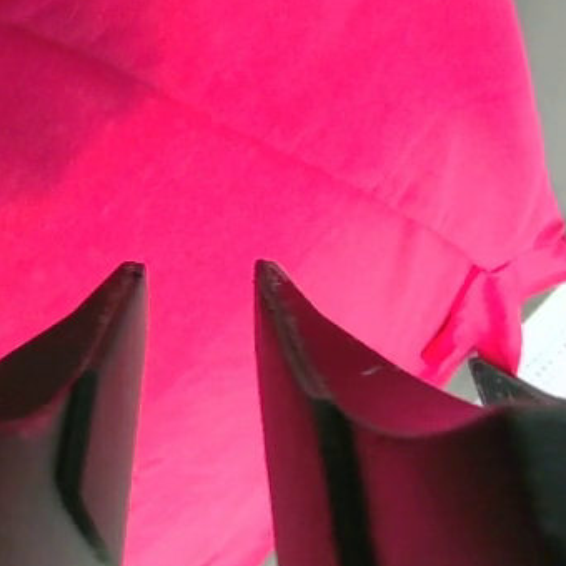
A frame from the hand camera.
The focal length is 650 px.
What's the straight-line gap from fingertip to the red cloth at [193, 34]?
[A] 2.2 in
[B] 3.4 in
[A]
